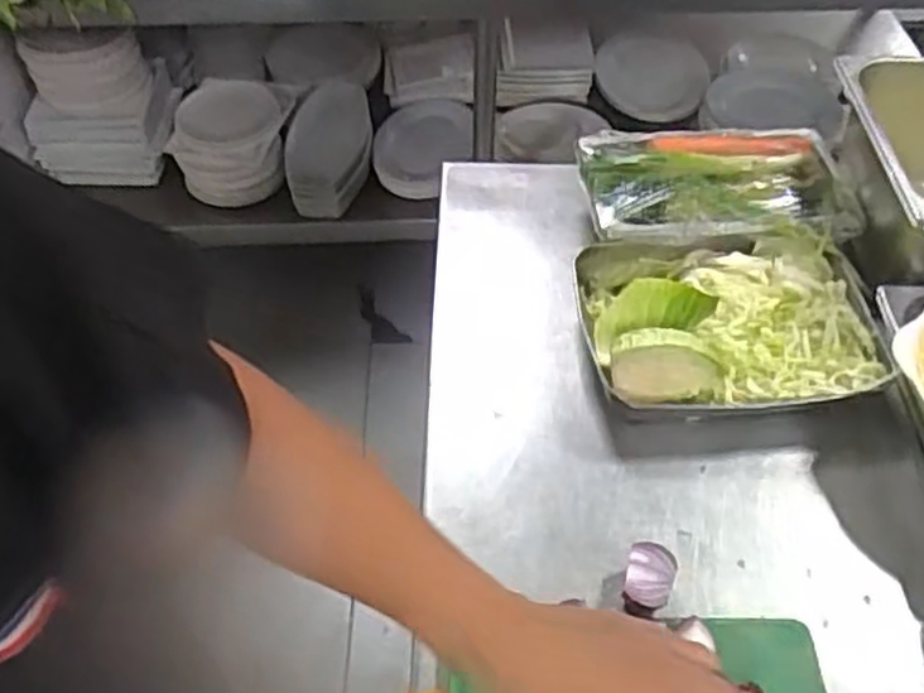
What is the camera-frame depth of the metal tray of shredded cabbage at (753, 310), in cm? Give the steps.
Opposite edges: (583, 339), (873, 316)
True size across the line of sight: about 26.1 cm
Size in pixels = sqrt((873 - 583)^2 + (339 - 316)^2) = 291 px
Focal length: about 890 px
Depth = focal length * true size / size in pixels = 890 * 26.1 / 291 = 79.8 cm
